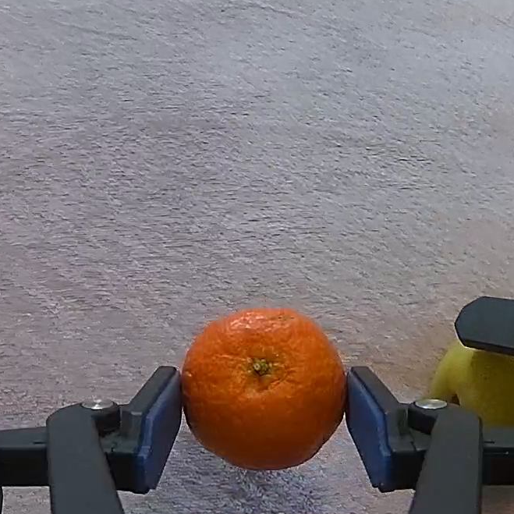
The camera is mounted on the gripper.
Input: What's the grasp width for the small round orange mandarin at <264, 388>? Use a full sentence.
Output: Width-wise, the small round orange mandarin at <264, 388> comes in at 1.6 inches.
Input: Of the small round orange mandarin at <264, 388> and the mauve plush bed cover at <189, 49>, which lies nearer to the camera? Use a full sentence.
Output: Measured from the camera, the closer of the small round orange mandarin at <264, 388> and the mauve plush bed cover at <189, 49> is the small round orange mandarin.
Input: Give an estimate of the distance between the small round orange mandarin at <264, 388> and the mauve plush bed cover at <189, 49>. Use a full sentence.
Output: Measured in 3D, the distance from the small round orange mandarin at <264, 388> to the mauve plush bed cover at <189, 49> is 9.5 inches.
